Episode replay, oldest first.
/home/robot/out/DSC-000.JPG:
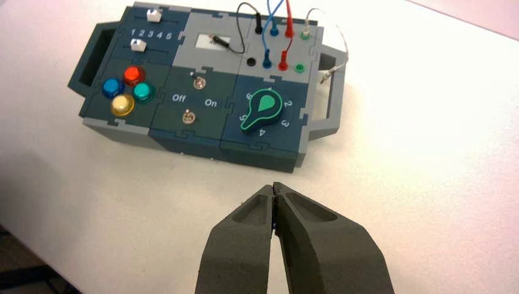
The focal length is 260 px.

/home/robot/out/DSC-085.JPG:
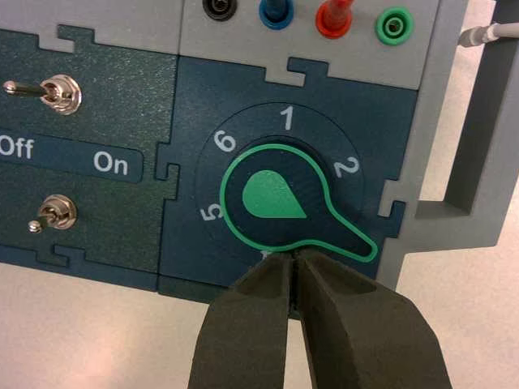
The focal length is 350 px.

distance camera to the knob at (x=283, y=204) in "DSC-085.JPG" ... 13 centimetres
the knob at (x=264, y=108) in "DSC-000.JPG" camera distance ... 33 centimetres
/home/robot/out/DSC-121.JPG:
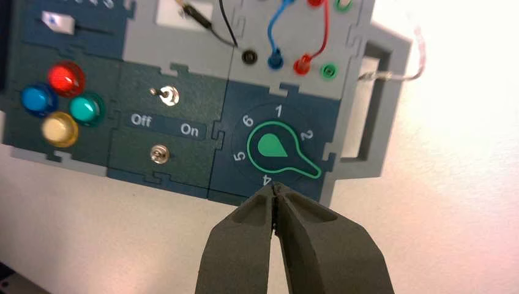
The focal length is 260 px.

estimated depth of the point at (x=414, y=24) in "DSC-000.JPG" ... 48 centimetres
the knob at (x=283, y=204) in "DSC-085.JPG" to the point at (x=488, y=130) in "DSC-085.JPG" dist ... 9 centimetres
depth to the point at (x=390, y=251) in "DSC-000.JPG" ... 37 centimetres
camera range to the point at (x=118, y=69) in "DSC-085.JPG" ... 15 centimetres
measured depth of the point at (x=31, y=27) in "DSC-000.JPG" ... 53 centimetres
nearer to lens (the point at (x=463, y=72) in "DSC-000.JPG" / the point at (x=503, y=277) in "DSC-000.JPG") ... The point at (x=503, y=277) in "DSC-000.JPG"
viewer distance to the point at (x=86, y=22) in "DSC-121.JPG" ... 24 centimetres
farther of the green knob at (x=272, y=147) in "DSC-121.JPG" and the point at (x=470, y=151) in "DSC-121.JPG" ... The point at (x=470, y=151) in "DSC-121.JPG"
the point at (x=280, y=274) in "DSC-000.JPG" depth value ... 36 centimetres
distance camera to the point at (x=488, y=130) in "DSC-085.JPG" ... 14 centimetres
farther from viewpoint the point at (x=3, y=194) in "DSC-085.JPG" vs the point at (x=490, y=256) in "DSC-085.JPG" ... The point at (x=490, y=256) in "DSC-085.JPG"
